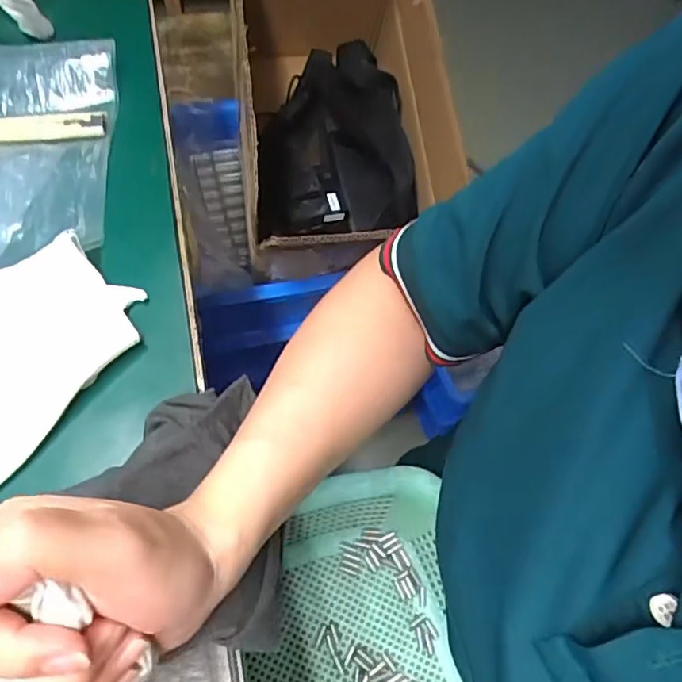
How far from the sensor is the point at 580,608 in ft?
0.698

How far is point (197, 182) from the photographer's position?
66.7 centimetres

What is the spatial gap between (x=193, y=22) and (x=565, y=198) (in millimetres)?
1196

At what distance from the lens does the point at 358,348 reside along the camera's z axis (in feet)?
1.002

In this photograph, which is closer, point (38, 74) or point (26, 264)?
point (26, 264)

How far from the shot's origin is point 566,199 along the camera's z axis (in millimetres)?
232

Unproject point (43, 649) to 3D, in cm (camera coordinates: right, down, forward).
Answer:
(-8.6, 8.9, 16.5)

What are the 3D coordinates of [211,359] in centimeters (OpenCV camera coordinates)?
(-15.1, 2.2, 66.7)

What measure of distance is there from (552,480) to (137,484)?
188 millimetres

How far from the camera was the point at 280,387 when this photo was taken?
0.287m

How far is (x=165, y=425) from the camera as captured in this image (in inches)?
11.36

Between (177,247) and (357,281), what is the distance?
0.365ft

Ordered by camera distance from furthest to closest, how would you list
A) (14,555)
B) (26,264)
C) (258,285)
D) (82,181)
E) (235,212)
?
(235,212) > (258,285) > (82,181) > (26,264) > (14,555)

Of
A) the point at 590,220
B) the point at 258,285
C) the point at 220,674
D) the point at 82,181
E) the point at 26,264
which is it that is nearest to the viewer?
the point at 590,220

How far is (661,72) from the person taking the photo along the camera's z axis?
0.653ft

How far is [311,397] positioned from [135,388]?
0.330 ft

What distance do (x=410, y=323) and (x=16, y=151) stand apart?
277 millimetres

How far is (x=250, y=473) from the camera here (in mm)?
253

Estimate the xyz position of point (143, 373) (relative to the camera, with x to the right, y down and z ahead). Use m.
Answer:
(-0.108, 0.018, 0.314)

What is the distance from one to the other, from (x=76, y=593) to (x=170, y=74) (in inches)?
44.55

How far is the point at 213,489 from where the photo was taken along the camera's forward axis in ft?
0.806

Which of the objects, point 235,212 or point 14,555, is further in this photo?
point 235,212

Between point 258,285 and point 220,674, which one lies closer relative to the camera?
point 220,674
